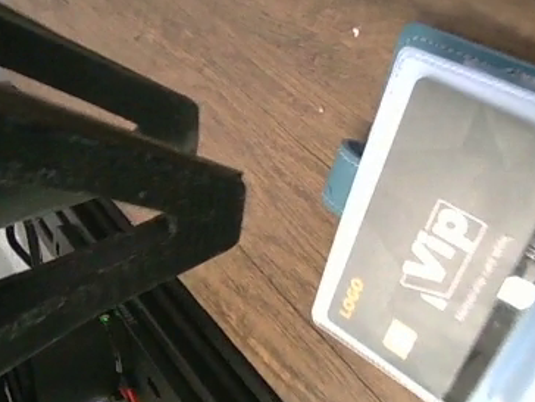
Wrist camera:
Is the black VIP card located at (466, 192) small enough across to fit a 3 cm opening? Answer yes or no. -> no
